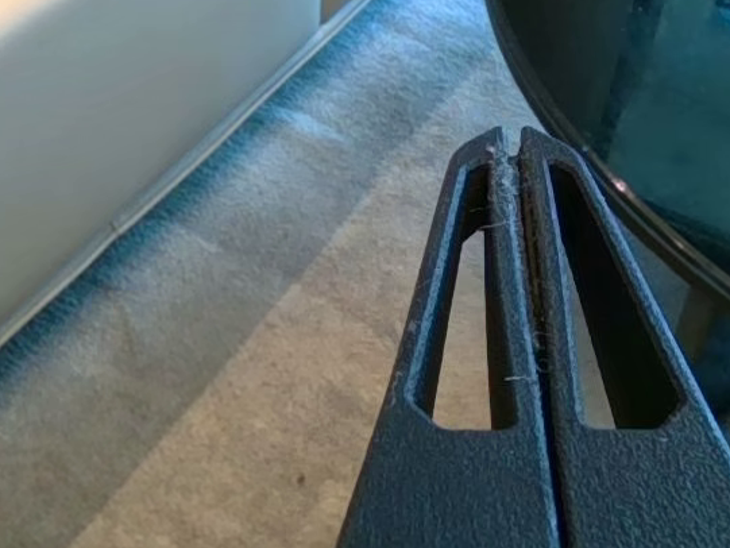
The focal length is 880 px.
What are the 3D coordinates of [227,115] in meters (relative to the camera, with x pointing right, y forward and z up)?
(-0.155, 1.010, 0.181)

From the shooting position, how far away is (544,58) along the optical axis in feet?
1.93

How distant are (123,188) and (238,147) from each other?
30.0cm

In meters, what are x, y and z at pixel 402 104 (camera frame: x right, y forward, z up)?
(0.053, 1.200, 0.232)

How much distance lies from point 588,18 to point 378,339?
1.528ft

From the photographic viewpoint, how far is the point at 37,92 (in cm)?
70.5

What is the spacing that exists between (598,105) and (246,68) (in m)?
0.54

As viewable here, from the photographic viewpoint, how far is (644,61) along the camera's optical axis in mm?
586

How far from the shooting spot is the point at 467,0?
1.34 m

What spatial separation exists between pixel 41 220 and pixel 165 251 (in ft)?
0.92

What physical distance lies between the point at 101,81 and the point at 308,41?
40.5cm

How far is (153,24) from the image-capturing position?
79.6 centimetres

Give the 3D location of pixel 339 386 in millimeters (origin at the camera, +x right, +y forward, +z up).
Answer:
(-25, 943, -117)

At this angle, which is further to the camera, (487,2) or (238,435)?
(238,435)

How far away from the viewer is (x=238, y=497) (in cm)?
87.2

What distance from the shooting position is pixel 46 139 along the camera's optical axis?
29.21 inches

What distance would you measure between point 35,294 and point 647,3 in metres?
0.59

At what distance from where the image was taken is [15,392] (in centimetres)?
95.1

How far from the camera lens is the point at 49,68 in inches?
27.71
